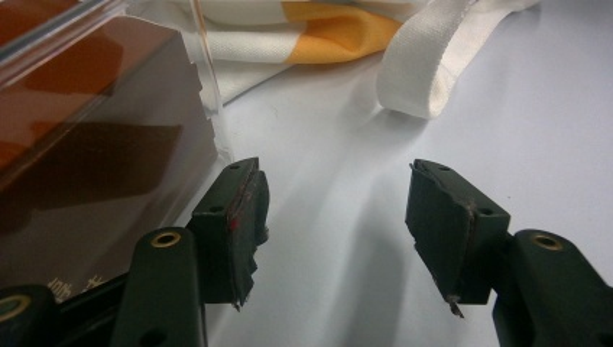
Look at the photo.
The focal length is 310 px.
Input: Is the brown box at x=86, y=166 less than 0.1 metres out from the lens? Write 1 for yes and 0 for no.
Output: 1
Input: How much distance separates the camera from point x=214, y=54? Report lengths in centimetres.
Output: 13.3
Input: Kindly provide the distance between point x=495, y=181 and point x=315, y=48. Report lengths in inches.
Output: 3.8
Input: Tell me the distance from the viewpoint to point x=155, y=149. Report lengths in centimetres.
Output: 8.6
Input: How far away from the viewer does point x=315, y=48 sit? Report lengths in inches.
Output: 5.6
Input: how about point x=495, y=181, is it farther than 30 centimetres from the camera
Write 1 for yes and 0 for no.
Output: 0
